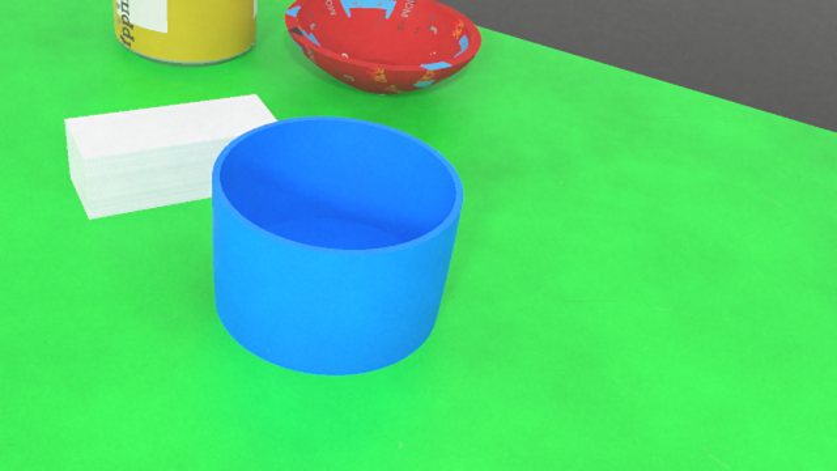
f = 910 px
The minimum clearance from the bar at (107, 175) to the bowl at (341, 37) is 0.046 m.
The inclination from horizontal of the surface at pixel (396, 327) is 88°.
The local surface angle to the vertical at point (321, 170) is 1°.
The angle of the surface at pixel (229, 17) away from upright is 0°.
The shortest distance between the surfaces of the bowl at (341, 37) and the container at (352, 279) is 0.083 m.
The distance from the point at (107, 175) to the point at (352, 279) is 0.113 m.
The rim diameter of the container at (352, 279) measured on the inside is 0.071 m.
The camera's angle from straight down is 55°.
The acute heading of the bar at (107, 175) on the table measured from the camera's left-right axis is 30°.
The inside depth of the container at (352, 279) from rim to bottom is 0.040 m.
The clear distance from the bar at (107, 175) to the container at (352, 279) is 0.029 m.
